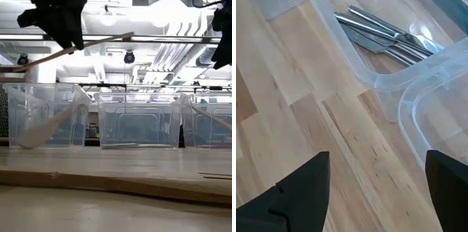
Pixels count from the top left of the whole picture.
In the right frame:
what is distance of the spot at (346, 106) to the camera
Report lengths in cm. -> About 36.4 centimeters
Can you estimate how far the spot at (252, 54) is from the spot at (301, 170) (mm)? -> About 391 millimeters
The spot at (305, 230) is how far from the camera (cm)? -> About 7.1 centimeters
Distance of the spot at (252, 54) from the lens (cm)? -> About 42.8 centimeters
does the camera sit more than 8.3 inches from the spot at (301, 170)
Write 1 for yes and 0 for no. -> 0
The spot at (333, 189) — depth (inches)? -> About 12.8 inches
